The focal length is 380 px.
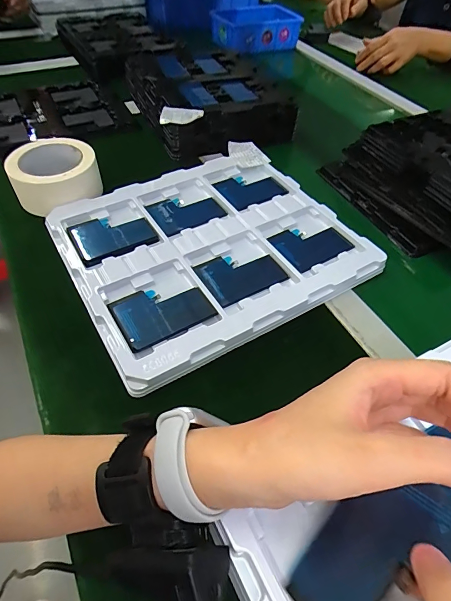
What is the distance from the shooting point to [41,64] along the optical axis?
818 mm

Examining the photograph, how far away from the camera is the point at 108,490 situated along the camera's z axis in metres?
0.206

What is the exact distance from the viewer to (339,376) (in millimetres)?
196

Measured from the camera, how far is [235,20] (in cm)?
99.2

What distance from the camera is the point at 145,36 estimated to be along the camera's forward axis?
0.886 meters

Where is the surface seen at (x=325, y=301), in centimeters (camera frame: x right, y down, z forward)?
(11.2, 0.1, 42.2)

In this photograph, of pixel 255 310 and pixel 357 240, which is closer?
pixel 255 310

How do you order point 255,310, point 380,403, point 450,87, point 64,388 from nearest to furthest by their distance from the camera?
point 380,403, point 64,388, point 255,310, point 450,87

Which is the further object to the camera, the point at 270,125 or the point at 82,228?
the point at 270,125

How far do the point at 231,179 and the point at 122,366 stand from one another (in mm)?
343

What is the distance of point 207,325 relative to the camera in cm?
38.3

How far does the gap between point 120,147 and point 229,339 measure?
0.475m

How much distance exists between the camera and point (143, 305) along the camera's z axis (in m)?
0.398

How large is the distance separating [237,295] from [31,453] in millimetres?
240

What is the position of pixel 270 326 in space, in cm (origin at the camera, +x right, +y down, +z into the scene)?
(4.8, 2.7, 39.7)

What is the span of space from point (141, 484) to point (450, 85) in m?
1.142

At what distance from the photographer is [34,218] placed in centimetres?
51.3

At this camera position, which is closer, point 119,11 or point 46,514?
point 46,514

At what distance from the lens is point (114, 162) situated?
0.683 meters

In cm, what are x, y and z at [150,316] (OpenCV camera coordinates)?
(-7.7, 1.6, 38.7)

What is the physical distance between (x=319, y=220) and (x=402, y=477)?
40.0cm

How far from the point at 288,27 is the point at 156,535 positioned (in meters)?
1.153

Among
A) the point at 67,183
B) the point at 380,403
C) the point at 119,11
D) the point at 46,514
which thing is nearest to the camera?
the point at 380,403
